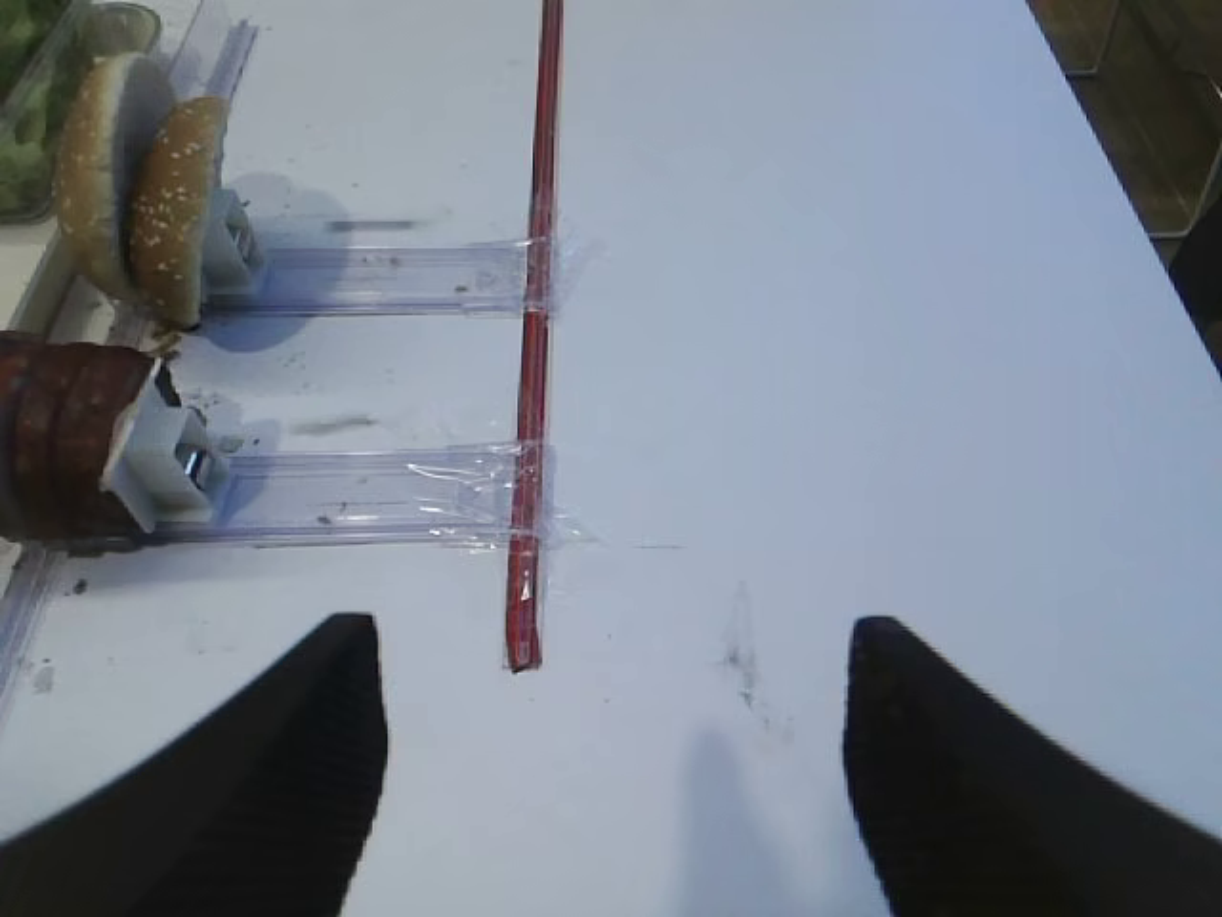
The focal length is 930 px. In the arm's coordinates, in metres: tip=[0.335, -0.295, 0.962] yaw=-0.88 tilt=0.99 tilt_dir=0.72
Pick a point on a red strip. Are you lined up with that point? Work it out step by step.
Red strip: at (524, 583)
Spot straight below the gripper: (640, 903)
Error right in the image ~ -0.038 m
Error up in the image ~ 0.097 m
Image right, in the arm's axes = (cos(yaw), sin(yaw)) = (cos(-0.88), sin(-0.88)) = (0.637, -0.771)
Image up, in the arm's axes = (-sin(yaw), cos(yaw)) = (0.771, 0.637)
Move = error right * image right + error up * image up = -0.038 * (0.637, -0.771) + 0.097 * (0.771, 0.637) = (0.051, 0.091) m
New position = tip + move = (0.335, -0.295) + (0.051, 0.091) = (0.386, -0.204) m
Length of the move = sqrt(0.051**2 + 0.091**2) = 0.104 m
Lined up (within 0.02 m)? 0.104 >= 0.02, so no
